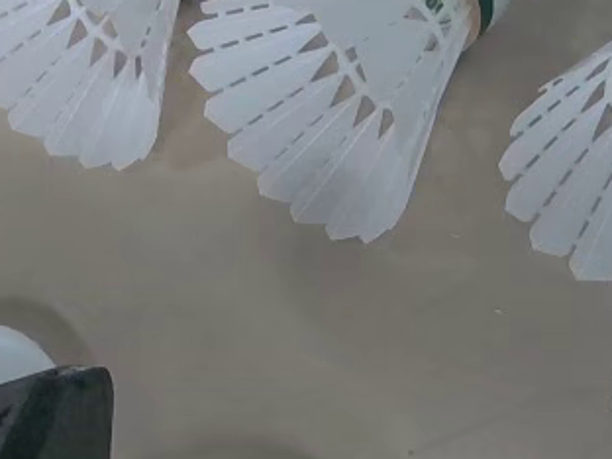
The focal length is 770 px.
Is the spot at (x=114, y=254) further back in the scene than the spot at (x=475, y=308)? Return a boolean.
True

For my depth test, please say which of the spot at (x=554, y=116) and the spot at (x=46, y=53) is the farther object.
The spot at (x=46, y=53)

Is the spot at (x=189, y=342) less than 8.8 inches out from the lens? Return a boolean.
True

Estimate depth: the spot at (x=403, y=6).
7.1 inches

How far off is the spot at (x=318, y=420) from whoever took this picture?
6.2 inches

